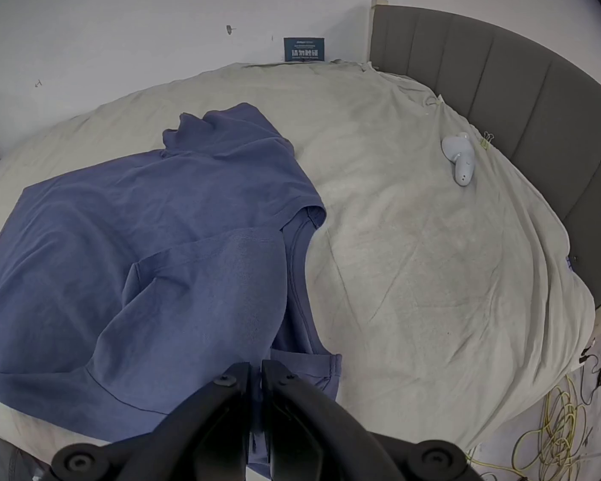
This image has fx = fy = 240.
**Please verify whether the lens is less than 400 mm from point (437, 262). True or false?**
True

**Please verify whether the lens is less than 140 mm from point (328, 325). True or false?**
False

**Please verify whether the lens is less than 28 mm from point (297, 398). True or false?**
False

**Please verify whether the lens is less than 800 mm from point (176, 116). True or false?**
True

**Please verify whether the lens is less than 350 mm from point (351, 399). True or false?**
True

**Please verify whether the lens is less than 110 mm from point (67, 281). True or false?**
False

